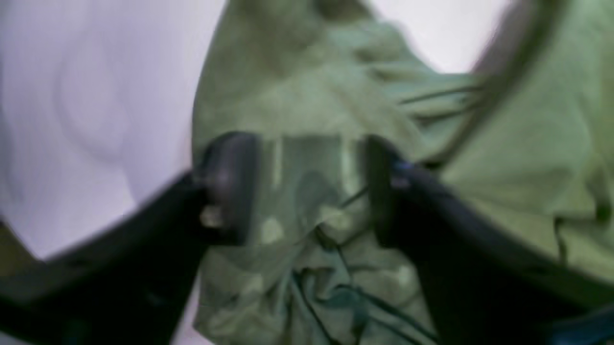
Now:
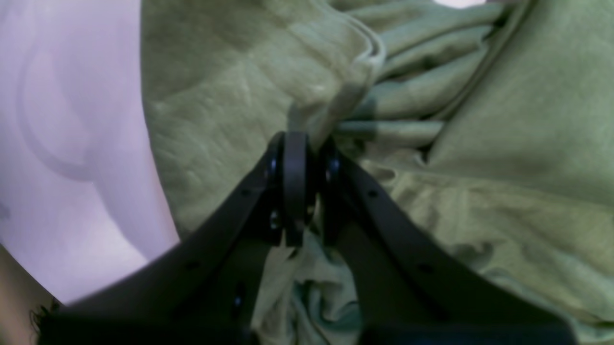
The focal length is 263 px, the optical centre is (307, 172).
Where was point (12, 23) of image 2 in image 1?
[66, 23]
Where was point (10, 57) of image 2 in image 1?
[58, 51]
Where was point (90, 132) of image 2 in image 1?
[125, 123]
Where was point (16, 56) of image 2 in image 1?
[65, 51]
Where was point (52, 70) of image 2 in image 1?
[98, 67]
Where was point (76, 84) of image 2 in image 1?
[120, 82]
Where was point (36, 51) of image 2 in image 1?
[85, 49]
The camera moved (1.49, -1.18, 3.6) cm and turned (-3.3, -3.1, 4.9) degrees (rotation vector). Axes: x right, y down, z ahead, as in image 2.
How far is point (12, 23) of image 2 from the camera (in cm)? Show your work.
Match in image 1: (66, 23)
Lens distortion: too large to triangulate
Estimated depth: about 19.3 cm
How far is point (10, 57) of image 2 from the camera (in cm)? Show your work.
Match in image 1: (58, 51)
Lens distortion: too large to triangulate
Estimated depth: about 20.1 cm
